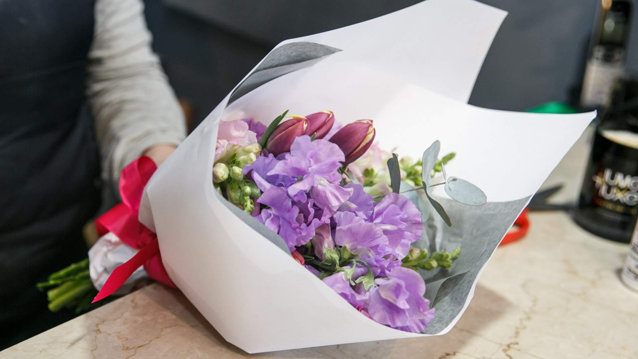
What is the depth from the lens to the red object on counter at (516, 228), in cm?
67.5
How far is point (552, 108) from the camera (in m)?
0.892
